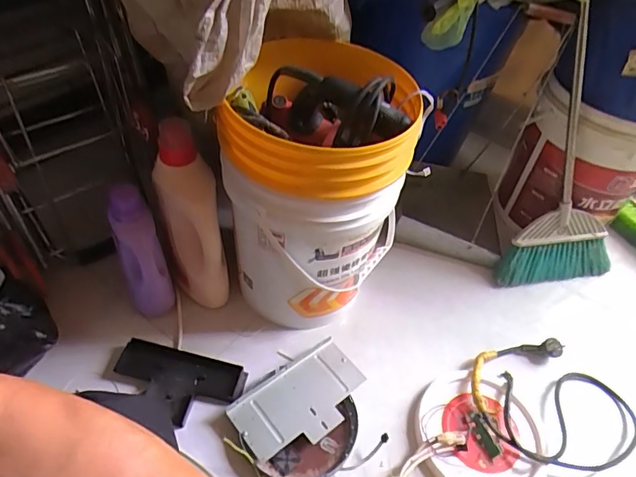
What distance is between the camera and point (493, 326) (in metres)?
0.979

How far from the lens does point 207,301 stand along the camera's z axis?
3.071ft

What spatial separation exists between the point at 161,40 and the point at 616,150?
0.855 metres

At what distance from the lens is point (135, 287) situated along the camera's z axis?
889 mm

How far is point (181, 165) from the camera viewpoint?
785mm

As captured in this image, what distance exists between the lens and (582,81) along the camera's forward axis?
0.877 metres

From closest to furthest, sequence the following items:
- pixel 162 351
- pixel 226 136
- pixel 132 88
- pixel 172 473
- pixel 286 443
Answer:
pixel 172 473, pixel 226 136, pixel 286 443, pixel 162 351, pixel 132 88

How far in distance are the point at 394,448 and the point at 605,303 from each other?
24.35 inches

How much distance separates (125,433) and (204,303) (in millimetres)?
632

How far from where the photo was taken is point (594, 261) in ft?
3.628

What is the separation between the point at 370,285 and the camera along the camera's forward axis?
103.0 centimetres

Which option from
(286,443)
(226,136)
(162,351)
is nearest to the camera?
(226,136)

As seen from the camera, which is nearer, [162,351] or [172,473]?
[172,473]

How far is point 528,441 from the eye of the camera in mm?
824

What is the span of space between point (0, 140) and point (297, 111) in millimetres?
473

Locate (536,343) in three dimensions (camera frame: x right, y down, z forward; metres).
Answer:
(0.442, 0.213, 0.967)

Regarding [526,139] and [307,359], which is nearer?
[307,359]

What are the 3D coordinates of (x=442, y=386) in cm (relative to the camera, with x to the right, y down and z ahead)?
(23.2, 27.5, 88.8)

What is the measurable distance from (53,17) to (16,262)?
0.442 meters

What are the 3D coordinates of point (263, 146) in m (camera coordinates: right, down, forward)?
(-0.069, -0.118, 0.608)

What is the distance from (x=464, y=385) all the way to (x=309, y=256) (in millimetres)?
396

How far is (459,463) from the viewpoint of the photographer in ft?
2.591
